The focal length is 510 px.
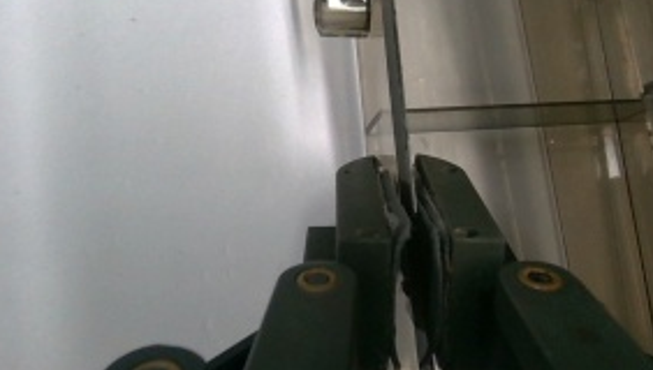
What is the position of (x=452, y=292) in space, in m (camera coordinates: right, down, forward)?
(0.017, 0.015, 0.069)

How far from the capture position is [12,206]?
0.383 ft

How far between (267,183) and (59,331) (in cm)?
5.6

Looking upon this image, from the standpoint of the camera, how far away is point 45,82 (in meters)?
0.12

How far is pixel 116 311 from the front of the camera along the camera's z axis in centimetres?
11.6

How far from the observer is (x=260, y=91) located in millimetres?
124

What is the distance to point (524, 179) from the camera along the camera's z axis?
11.0 centimetres

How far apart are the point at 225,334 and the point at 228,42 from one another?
70 mm

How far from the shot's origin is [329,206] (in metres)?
0.12

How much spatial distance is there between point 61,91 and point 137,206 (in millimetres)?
33

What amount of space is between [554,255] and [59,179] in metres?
0.11

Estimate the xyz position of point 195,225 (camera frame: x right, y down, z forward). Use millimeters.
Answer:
(-30, 9, 119)

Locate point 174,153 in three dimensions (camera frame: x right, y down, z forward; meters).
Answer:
(-0.036, -0.007, 0.121)

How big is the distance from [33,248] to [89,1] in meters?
0.06

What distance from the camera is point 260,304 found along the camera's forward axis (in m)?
0.12

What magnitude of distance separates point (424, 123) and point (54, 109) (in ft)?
0.28

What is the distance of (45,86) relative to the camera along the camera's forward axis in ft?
0.40

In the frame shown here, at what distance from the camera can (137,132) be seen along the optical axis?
0.12m
